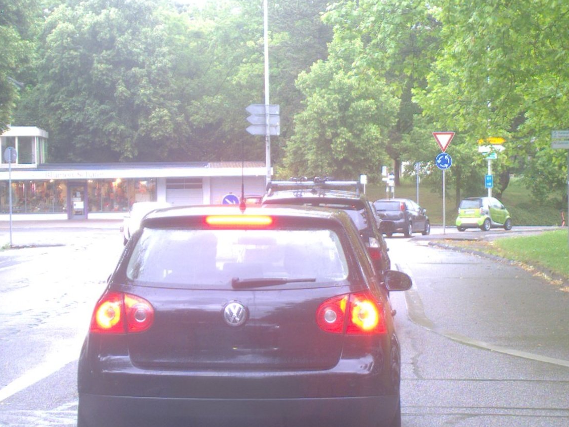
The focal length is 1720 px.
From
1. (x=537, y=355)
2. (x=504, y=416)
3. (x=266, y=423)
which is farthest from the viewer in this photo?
(x=537, y=355)

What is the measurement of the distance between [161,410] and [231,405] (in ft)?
1.14

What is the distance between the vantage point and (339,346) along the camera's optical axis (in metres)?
8.61

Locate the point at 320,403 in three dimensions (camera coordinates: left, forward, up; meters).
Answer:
(-0.18, 8.51, -0.93)

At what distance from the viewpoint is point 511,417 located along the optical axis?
12288mm

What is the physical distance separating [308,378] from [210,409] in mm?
513

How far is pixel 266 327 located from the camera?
28.0 ft

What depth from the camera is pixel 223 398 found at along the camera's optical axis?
8523mm

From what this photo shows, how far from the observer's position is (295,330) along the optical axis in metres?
8.58

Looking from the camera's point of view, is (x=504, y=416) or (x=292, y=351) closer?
(x=292, y=351)

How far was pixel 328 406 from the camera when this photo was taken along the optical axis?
337 inches

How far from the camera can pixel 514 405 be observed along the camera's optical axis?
1280 cm

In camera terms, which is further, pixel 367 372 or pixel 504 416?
pixel 504 416

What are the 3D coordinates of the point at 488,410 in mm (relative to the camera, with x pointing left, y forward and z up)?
(-1498, 12634, -1438)

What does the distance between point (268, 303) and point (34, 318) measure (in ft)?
45.7

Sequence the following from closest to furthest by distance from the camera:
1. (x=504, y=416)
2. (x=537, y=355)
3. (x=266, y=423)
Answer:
(x=266, y=423), (x=504, y=416), (x=537, y=355)

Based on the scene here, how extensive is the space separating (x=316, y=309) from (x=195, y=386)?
0.71 metres

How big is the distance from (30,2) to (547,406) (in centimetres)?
3831

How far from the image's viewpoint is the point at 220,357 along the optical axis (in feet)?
28.2

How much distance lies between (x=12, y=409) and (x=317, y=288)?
461cm

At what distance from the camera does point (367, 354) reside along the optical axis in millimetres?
8678

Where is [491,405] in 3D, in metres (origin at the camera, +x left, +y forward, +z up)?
(-1.53, 12.75, -1.41)

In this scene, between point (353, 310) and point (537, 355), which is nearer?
point (353, 310)
